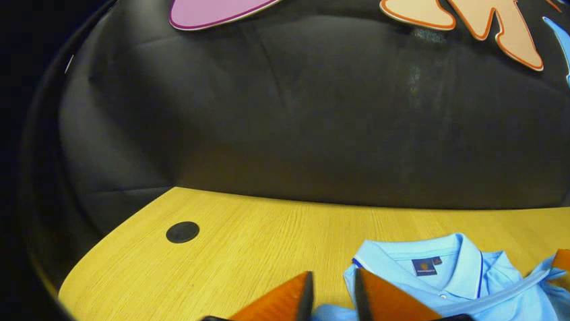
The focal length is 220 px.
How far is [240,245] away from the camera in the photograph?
254 mm

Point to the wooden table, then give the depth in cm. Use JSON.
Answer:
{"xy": [226, 253], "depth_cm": 23.9}

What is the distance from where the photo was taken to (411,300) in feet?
0.243

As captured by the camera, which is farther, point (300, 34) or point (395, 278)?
point (300, 34)

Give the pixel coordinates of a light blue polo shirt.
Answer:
(495, 299)

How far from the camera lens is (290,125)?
30.3 cm

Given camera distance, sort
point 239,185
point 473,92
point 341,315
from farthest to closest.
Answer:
point 239,185 → point 473,92 → point 341,315

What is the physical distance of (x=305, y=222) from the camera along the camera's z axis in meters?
0.302

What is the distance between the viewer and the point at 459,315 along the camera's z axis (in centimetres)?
4.2

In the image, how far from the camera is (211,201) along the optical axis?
36.9 centimetres

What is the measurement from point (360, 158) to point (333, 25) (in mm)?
221

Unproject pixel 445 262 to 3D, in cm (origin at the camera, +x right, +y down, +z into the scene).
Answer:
(17.9, 13.3, 17.0)

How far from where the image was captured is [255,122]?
1.033 ft

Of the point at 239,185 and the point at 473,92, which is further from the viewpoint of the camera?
the point at 239,185

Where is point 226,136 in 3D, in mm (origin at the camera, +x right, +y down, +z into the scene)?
(-94, -44, 335)

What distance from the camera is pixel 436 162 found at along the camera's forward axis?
264 mm

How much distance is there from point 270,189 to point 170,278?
0.746 ft

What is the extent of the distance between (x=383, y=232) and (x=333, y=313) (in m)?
0.164

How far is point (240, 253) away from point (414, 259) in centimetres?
20.9
